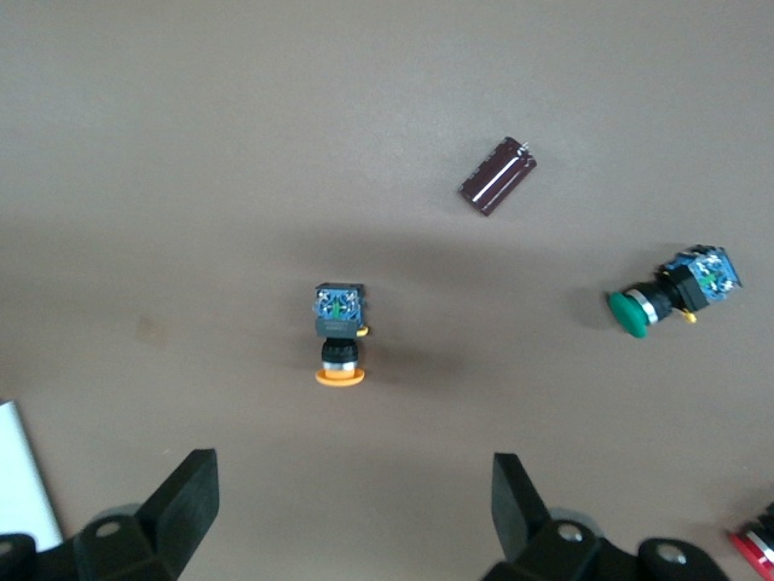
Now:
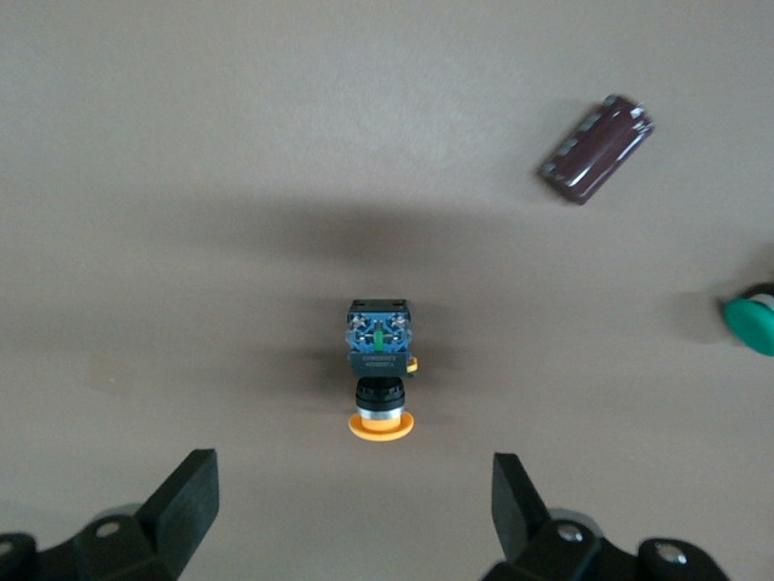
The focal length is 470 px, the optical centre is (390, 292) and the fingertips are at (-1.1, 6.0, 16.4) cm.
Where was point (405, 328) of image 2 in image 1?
[356, 302]
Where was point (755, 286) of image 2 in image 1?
[635, 284]
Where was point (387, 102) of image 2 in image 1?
[350, 139]
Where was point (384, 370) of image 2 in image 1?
[340, 333]
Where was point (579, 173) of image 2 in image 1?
[480, 193]
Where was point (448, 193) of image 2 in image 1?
[393, 205]
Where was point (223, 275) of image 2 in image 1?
[232, 261]
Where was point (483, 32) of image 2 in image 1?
[418, 91]
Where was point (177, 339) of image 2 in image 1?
[199, 307]
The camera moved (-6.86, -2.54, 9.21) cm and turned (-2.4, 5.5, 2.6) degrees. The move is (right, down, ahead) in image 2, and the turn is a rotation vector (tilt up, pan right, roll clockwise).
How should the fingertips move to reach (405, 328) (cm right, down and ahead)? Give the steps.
In image 1: (356, 302)
Lens distortion: small
Without the rotation = (356, 302) rotated by (2.4, -5.5, -2.6) degrees = (310, 285)
Parallax in x = 310 - 405 = -95 px
Pixels from centre = 310 - 390 = -80 px
Depth = (focal length × move right - pixels from centre × move ahead) / parallax = (470 × (-6.86) - (-80) × 9.21) / (-95) = (-3224.2 - (-736.8)) / (-95) = -2487.4 / (-95) = 26.2 cm
Right of the camera = (x - centre x) × depth / focal length = (405 - 390) × 26.2 / 470 = 0.8 cm
Down from the camera = (y - centre y) × depth / focal length = (328 - 292) × 26.2 / 470 = 2.0 cm
From the fingertips = (right, down, depth) - fingertips = (0.8, 2.0, 26.2) - (-1.1, 6.0, 16.4) = (1.9, -4.0, 9.8) cm
Between the fingers? no
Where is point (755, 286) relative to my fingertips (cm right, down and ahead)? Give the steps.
In image 1: (635, 284)
Lens distortion: small
Without the rotation = (635, 284) rotated by (2.4, -5.5, -2.6) degrees = (580, 255)
Parallax in x = 580 - 755 = -175 px
Pixels from centre = 580 - 390 = 190 px
Depth = (focal length × move right - pixels from centre × move ahead) / parallax = (470 × (-6.86) - 190 × 9.21) / (-175) = (-3224.2 - 1749.9) / (-175) = -4974.1 / (-175) = 28.4 cm
Right of the camera ≈ 22.4 cm
Down from the camera ≈ -0.4 cm
From the fingertips = (right, down, depth) - fingertips = (22.4, -0.4, 28.4) - (-1.1, 6.0, 16.4) = (23.5, -6.4, 12.0) cm
Between the fingers? no
